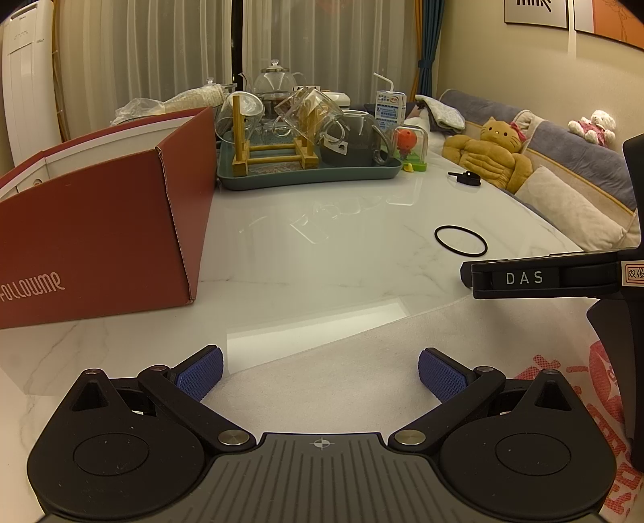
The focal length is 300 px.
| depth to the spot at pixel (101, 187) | 11.8 cm |
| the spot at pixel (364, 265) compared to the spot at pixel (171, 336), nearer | the spot at pixel (171, 336) |
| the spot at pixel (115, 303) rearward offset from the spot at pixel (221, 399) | 3.2 cm |
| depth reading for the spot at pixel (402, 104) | 47.1 cm |
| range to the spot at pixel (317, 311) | 18.4 cm |
